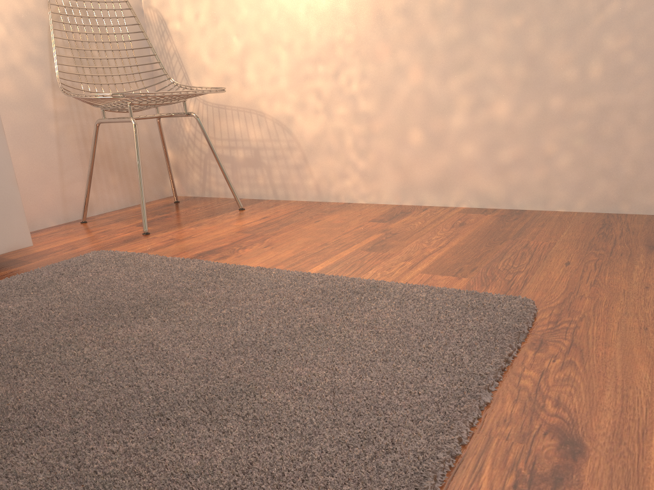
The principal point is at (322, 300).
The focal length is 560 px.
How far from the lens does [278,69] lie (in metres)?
2.24

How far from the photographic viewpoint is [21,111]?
2070 mm

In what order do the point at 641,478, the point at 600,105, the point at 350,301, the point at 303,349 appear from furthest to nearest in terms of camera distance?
1. the point at 600,105
2. the point at 350,301
3. the point at 303,349
4. the point at 641,478

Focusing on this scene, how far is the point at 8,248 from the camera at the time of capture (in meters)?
1.63

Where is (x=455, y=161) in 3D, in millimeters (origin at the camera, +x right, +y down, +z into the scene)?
(473, -492, 2006)

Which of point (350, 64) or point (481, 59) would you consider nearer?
point (481, 59)

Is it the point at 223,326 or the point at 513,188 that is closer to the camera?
the point at 223,326

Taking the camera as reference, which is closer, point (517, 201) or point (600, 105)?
point (600, 105)

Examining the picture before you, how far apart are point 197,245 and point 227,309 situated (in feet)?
2.24

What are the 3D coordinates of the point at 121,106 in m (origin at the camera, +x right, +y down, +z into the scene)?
(-0.72, -0.69, 2.01)

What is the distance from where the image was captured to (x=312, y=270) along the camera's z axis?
4.72 feet

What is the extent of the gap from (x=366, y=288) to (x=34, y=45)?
171cm

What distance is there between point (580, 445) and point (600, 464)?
1.5 inches

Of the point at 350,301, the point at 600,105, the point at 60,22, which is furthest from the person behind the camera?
the point at 60,22

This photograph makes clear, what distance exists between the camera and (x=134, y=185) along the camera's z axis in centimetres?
255

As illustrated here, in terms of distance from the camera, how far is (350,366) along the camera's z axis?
0.88 metres

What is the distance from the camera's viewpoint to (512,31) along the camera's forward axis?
178 centimetres

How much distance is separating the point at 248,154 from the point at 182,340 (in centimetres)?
159

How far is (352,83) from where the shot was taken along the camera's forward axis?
6.91 feet

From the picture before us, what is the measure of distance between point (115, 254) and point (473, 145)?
124 centimetres

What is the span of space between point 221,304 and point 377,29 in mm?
1323

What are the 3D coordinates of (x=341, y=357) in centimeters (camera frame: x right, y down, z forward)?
(3, 9, 91)

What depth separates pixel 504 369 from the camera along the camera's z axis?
2.88 ft
